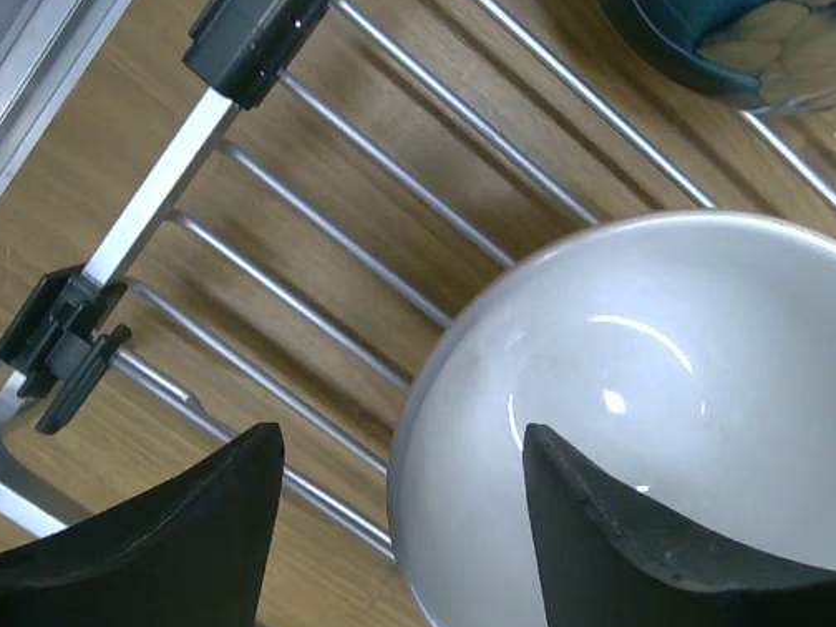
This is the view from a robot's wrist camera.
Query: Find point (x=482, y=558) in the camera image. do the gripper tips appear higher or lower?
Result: higher
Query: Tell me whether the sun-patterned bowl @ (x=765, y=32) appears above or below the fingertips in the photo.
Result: above
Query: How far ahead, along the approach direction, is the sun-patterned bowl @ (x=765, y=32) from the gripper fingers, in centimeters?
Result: 5.4
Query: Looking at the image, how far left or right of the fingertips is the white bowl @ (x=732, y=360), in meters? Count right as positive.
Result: 0.087
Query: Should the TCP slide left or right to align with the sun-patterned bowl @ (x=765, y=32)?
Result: right
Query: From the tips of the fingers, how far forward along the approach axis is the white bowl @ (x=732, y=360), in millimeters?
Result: 28
